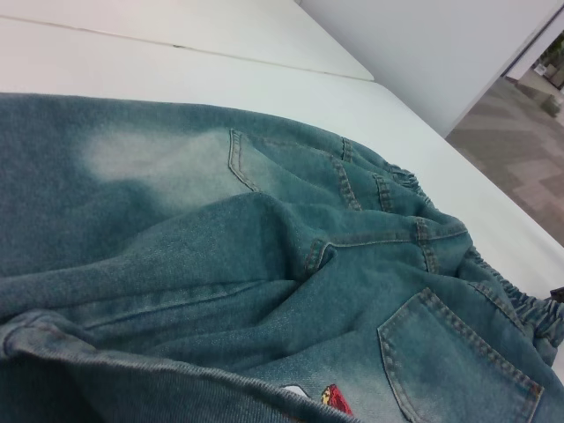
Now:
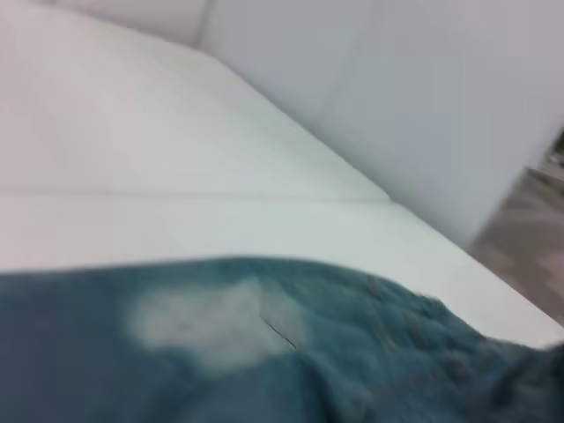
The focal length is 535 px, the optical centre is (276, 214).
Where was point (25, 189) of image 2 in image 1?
out of view
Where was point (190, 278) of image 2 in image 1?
[153, 119]
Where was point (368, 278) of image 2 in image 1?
[342, 143]
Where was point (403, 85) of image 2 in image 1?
out of view
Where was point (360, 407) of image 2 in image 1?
[320, 252]
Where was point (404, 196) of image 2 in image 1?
[389, 76]
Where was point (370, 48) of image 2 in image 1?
out of view
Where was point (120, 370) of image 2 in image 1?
[71, 195]
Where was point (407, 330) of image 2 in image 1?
[376, 195]
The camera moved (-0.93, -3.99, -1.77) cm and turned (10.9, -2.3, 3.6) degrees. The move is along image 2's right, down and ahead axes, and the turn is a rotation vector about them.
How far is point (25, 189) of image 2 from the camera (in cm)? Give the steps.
Match in image 1: out of view, so can't triangulate
Depth by eye ≈ 45.1 cm
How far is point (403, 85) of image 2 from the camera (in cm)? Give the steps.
Match in image 1: out of view, so can't triangulate
Depth by eye ≈ 103.8 cm
